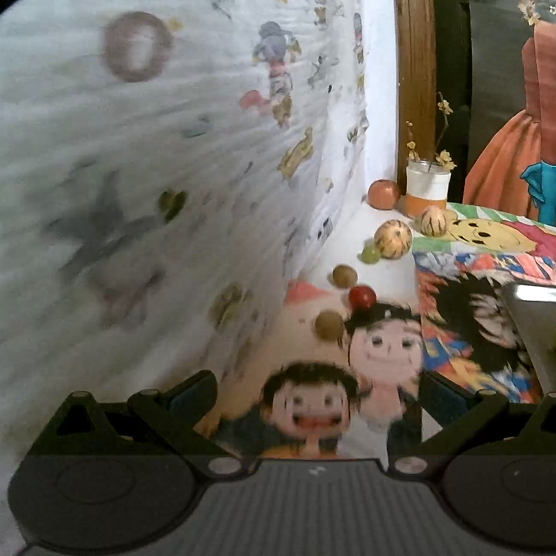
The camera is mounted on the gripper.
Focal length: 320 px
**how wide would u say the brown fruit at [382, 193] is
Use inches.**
roughly 2.5 inches

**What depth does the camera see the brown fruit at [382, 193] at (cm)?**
Roughly 57.5 centimetres.

